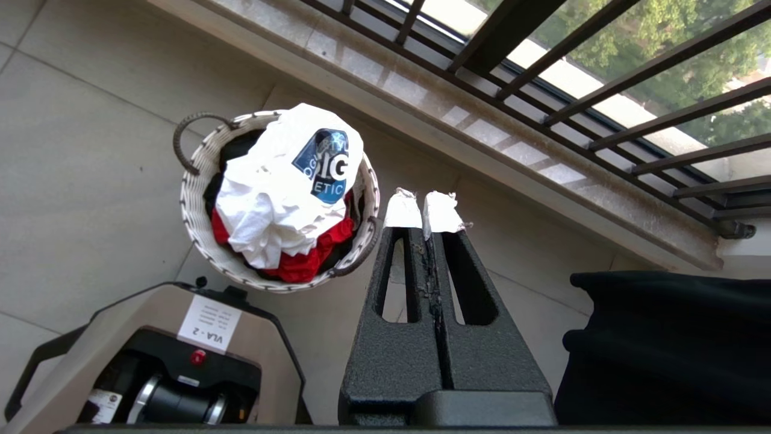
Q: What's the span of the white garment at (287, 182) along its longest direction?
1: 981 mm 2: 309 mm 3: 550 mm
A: 2
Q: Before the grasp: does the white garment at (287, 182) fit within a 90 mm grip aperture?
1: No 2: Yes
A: 1
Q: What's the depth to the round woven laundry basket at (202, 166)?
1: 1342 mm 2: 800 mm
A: 2
